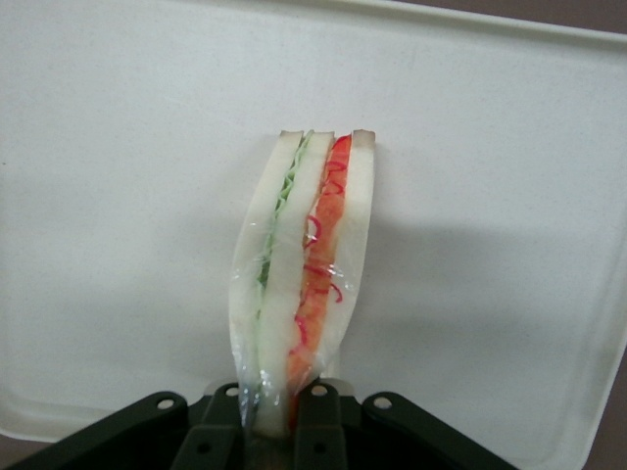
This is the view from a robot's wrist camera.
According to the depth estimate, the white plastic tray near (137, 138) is 8 in from the camera.
